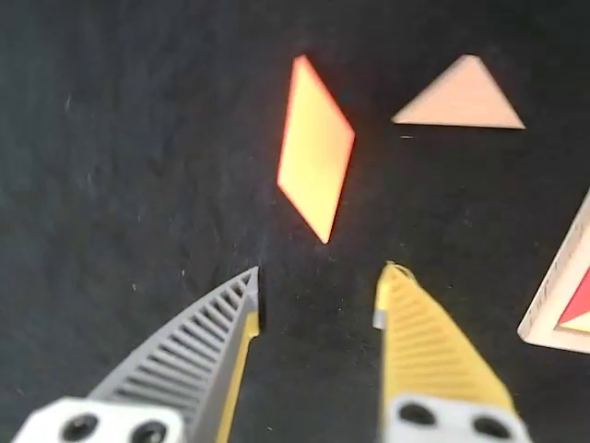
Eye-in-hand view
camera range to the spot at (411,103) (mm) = 157
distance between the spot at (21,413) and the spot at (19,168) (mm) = 146
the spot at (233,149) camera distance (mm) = 164
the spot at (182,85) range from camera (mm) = 153
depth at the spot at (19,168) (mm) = 166
